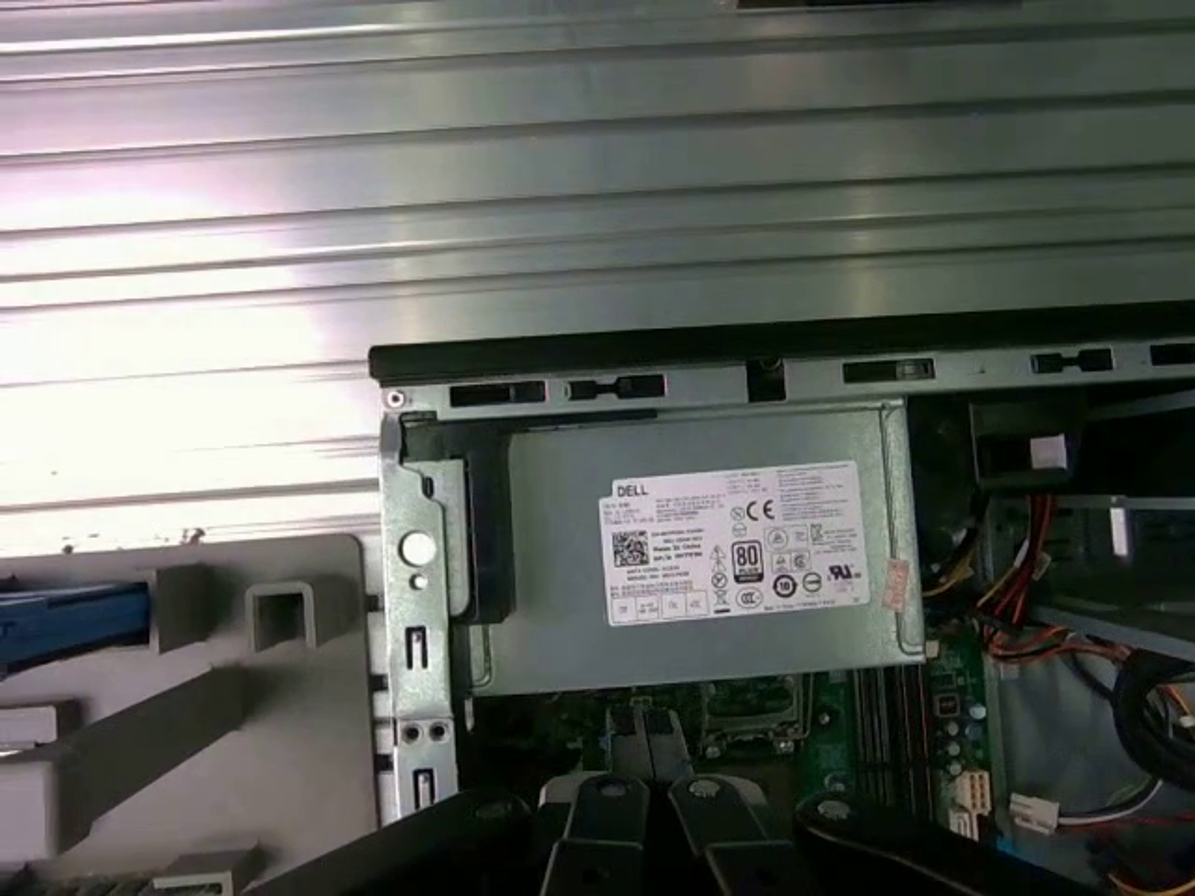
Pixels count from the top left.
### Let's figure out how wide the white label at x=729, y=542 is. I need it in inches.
1.7

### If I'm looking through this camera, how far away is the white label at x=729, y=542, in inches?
8.5

